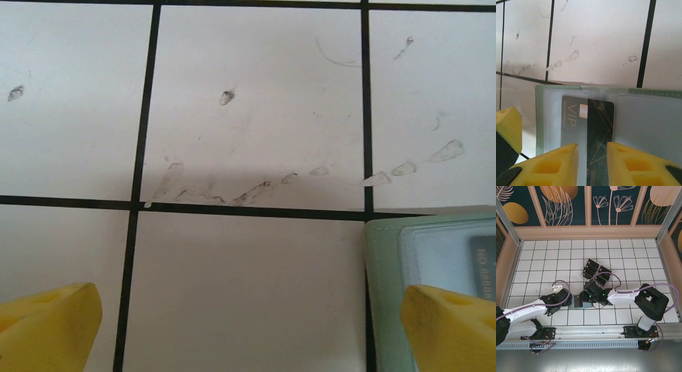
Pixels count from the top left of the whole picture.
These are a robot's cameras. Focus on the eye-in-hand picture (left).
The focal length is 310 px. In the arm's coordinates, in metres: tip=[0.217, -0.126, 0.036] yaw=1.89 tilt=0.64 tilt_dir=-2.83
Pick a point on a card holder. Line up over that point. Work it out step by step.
Card holder: at (383, 287)
Going straight down, the gripper lands at: (249, 286)
Offset right in the image ≈ 0.054 m
Offset up in the image ≈ 0.000 m
Image right, in the arm's axes = (cos(yaw), sin(yaw)) = (cos(1.89), sin(1.89)) = (-0.314, 0.949)
Image up, in the arm's axes = (-sin(yaw), cos(yaw)) = (-0.949, -0.314)
Move = offset right * image right + offset up * image up = 0.054 * (-0.314, 0.949) + 0.000 * (-0.949, -0.314) = (-0.017, 0.051) m
New position = tip + move = (0.217, -0.126) + (-0.017, 0.051) = (0.200, -0.075) m
Distance to move = sqrt((-0.017)^2 + 0.051^2) = 0.054 m
Lined up already (within 0.02 m)? 0.054 >= 0.02, so no
